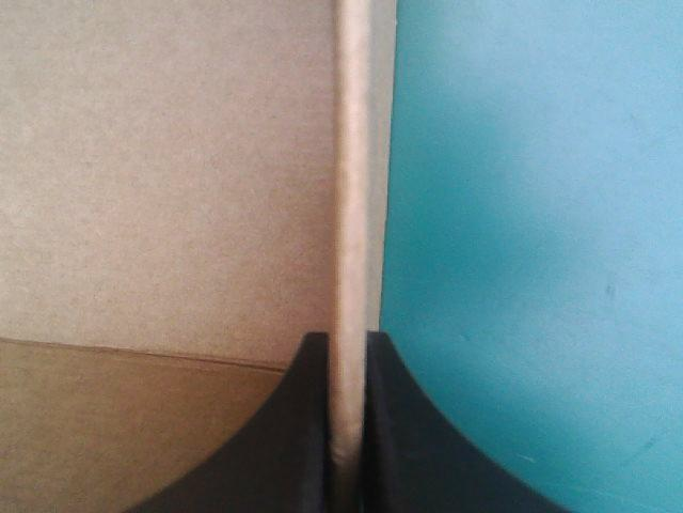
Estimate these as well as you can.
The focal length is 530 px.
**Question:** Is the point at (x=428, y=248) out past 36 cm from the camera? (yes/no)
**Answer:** no

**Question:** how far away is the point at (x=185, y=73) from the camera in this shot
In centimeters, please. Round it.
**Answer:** 18 cm

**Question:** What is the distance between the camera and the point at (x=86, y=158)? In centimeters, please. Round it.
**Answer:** 19 cm

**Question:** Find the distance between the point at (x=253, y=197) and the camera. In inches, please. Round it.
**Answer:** 7 in

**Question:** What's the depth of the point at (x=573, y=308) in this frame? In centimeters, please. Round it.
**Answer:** 17 cm

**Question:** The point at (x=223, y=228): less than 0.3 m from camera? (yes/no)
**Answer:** yes

